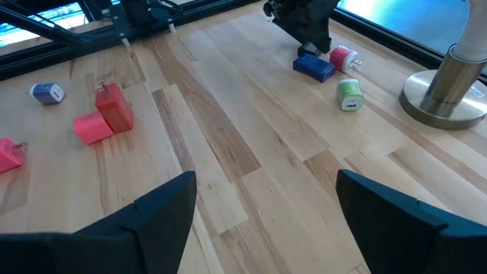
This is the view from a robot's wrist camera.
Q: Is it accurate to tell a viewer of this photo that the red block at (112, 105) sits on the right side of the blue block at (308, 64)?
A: No
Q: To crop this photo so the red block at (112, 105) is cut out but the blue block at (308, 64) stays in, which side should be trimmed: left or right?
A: Left
